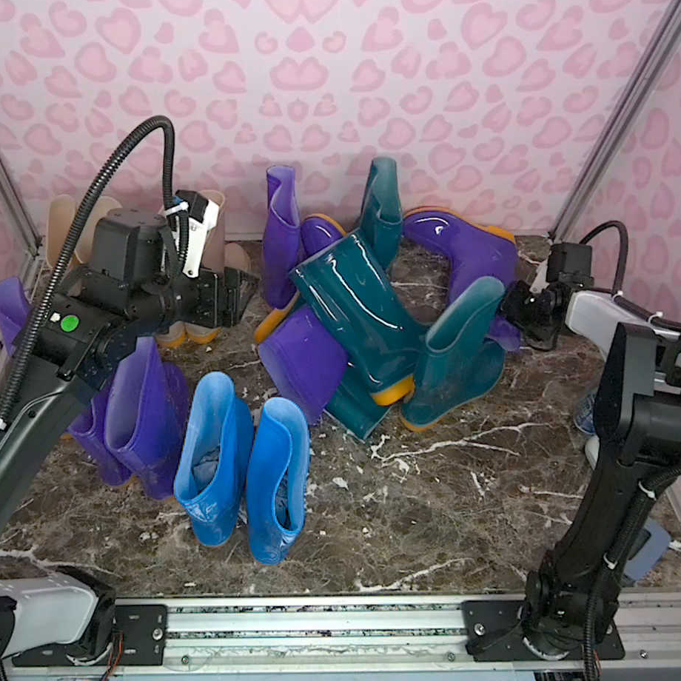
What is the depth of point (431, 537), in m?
0.835
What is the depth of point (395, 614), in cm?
77.5
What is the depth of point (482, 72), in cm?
98.4
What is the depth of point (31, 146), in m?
1.096
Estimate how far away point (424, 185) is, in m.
1.170
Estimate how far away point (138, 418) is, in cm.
66.9
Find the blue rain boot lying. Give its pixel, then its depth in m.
(282, 443), 0.658 m
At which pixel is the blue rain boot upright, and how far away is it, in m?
(214, 414), 0.768 m
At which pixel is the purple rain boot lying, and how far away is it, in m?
(289, 241), 0.907 m
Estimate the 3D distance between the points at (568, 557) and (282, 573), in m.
0.378
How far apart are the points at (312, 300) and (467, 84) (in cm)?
49.2
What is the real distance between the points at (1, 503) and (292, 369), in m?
0.522
